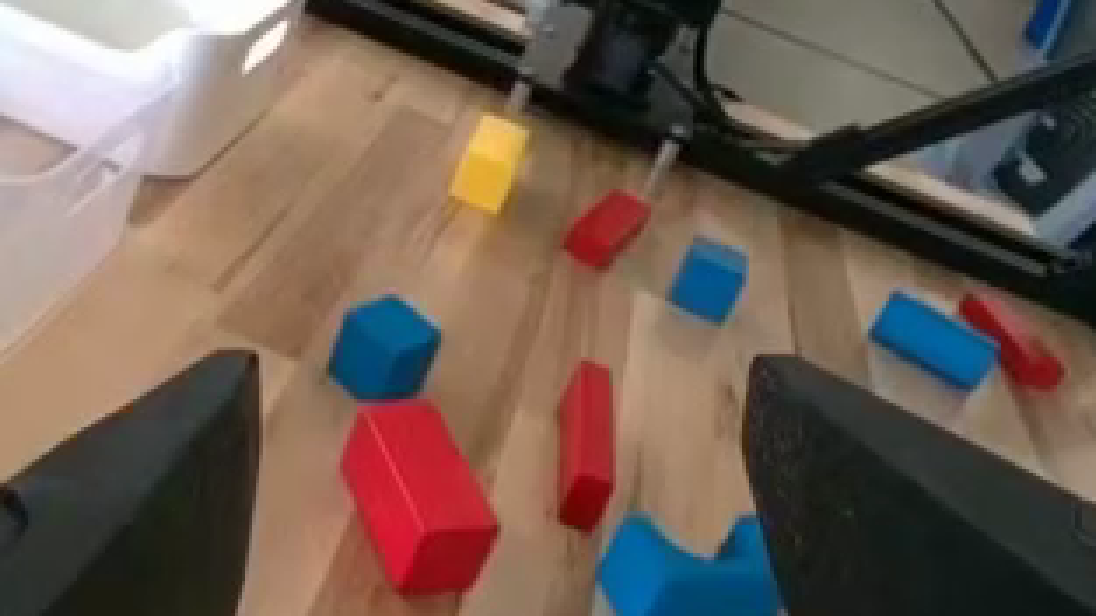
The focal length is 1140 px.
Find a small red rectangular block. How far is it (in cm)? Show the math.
Location: (1031, 365)
Edges: (972, 296), (1050, 386)
Size in pixels = sqrt((1050 - 972)^2 + (386 - 296)^2) = 119 px
Real size: about 7.1 cm
Distance from the camera = focal length * real size / size in pixels = 1140 * 7.1 / 119 = 68.0 cm
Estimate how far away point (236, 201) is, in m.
0.545
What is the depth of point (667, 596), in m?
0.372
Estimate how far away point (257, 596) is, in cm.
34.7
